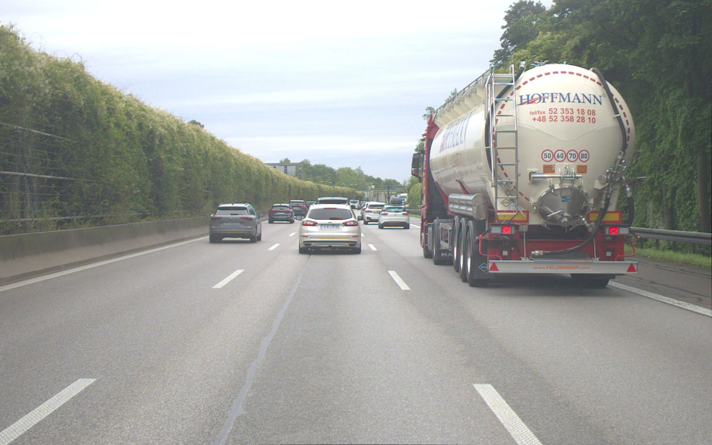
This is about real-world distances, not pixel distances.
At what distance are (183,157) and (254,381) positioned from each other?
39728mm

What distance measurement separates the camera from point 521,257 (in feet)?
65.2

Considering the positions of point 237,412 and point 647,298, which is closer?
point 237,412

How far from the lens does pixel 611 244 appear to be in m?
19.5

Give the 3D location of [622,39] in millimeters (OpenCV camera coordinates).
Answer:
(8916, -5879, 42123)

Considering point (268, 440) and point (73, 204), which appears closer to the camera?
point (268, 440)

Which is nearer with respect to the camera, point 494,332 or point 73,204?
point 494,332

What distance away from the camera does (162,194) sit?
4636cm

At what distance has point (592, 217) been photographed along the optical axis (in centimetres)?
1941

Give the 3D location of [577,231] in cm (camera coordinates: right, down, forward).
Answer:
(389, 24, 2205)

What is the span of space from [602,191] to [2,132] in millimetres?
12442

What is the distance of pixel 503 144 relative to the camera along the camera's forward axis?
19724mm

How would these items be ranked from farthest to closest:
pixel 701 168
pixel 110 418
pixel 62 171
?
pixel 701 168, pixel 62 171, pixel 110 418

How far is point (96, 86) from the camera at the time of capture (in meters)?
33.2

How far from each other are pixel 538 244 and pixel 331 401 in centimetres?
1053

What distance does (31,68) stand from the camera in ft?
85.2

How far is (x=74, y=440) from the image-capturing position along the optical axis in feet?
26.4

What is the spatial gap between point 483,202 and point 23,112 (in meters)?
10.5

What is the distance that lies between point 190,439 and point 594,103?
12.5 metres

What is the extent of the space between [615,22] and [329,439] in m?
34.0

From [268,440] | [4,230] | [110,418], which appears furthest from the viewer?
[4,230]

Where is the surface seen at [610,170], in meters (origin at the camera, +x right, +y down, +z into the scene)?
(3.88, -0.72, 19.22)

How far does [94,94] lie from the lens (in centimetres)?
3233
